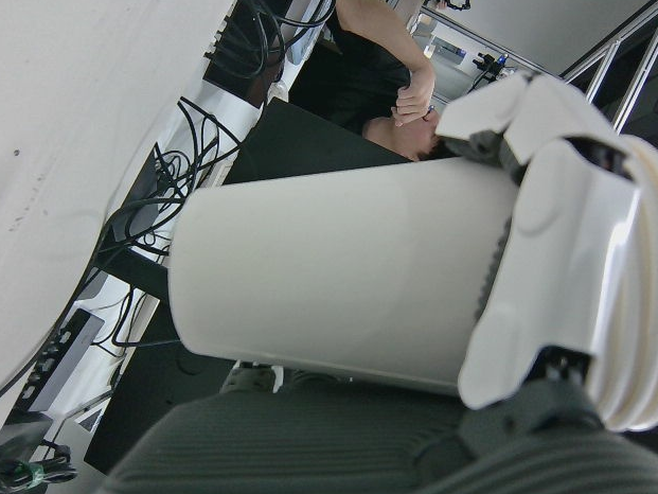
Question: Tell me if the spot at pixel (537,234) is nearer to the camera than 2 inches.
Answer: no

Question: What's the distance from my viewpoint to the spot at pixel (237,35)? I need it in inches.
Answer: 21.5

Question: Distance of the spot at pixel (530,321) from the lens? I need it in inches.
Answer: 3.1

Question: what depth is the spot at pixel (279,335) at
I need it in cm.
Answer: 12.0

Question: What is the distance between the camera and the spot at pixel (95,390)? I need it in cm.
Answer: 86.7

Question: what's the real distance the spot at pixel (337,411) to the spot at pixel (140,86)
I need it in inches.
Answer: 13.7

